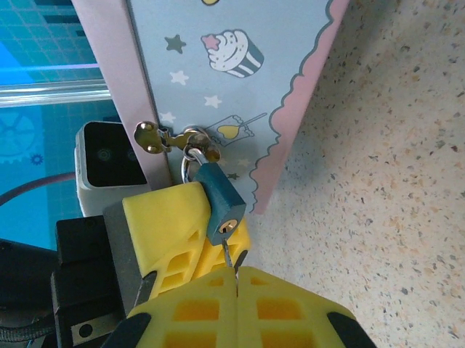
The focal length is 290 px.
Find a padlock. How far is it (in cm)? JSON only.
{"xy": [227, 202], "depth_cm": 10.3}
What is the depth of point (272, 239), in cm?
31.7
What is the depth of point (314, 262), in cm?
22.3
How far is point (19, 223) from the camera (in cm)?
68.3
